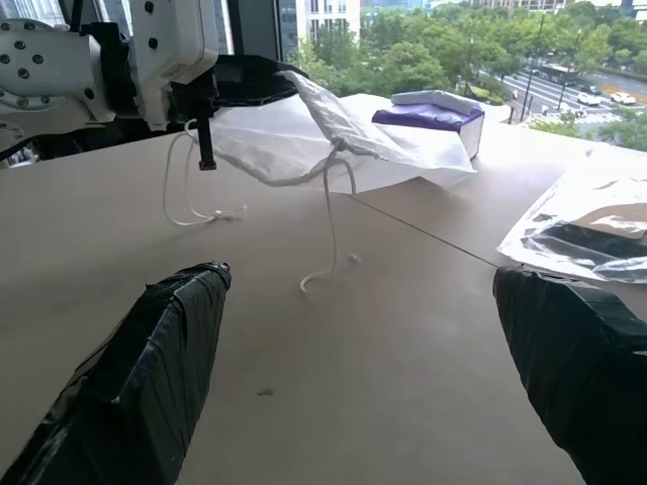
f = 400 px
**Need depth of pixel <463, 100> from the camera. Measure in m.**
0.564

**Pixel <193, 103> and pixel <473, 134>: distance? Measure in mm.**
426

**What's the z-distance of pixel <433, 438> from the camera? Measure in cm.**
21.4

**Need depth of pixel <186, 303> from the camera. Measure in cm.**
7.6

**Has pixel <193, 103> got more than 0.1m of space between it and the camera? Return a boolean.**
True

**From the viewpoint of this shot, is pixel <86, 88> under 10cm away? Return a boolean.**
False

